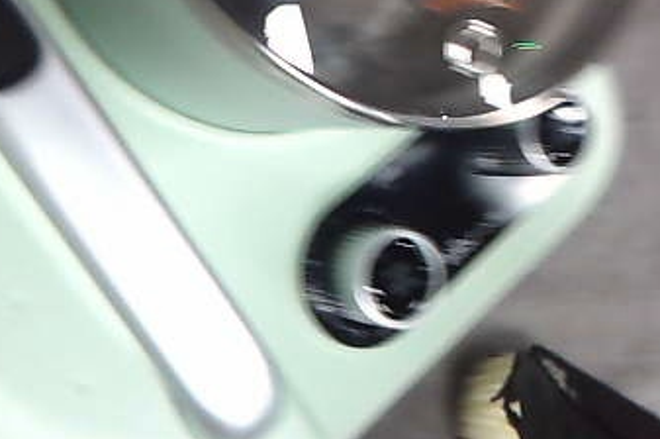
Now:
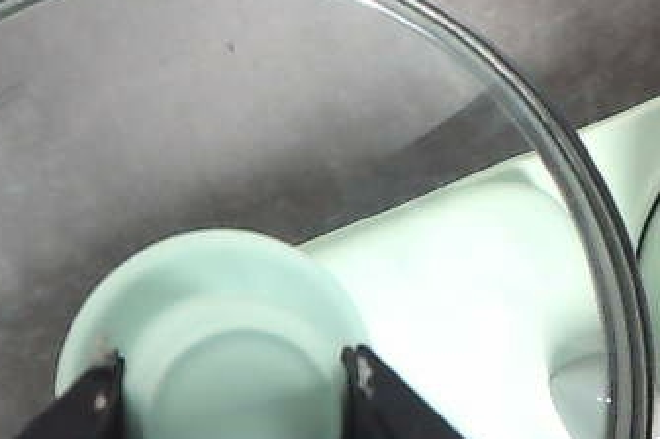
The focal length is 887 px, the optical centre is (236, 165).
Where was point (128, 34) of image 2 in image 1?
out of view
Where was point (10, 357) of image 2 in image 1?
out of view
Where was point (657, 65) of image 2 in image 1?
out of view
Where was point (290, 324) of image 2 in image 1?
out of view
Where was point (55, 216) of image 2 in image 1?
out of view
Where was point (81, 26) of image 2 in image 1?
out of view
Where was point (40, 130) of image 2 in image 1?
out of view
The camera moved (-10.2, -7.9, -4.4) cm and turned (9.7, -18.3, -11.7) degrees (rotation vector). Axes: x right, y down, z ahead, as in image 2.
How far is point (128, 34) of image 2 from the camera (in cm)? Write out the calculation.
In image 1: out of view, so can't triangulate
Depth ≈ 36.4 cm
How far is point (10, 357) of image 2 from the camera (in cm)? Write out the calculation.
In image 1: out of view, so can't triangulate
Depth ≈ 34.3 cm
